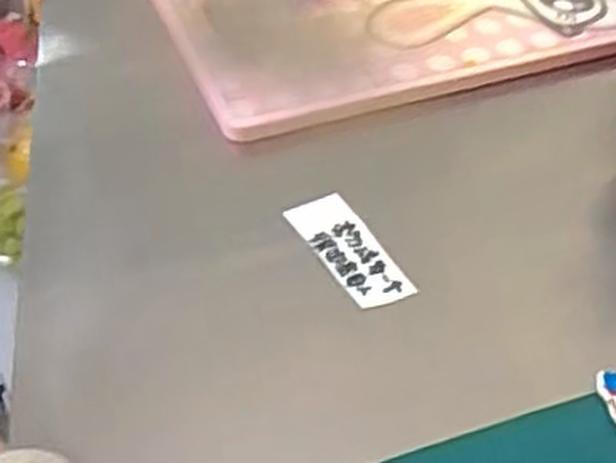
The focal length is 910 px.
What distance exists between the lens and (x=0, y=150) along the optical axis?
161.5 centimetres

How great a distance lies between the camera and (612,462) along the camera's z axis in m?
0.40

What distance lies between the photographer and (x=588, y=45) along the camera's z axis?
0.63 metres

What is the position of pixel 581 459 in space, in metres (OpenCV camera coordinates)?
(0.120, 0.098, 0.399)

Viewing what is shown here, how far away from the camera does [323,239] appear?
0.50m

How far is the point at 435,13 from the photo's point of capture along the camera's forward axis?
0.65 meters

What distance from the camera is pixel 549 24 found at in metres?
0.65

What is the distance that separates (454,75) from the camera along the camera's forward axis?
59.7cm

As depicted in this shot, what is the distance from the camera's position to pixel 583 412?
1.363 ft

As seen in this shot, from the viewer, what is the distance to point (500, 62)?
60.6 centimetres
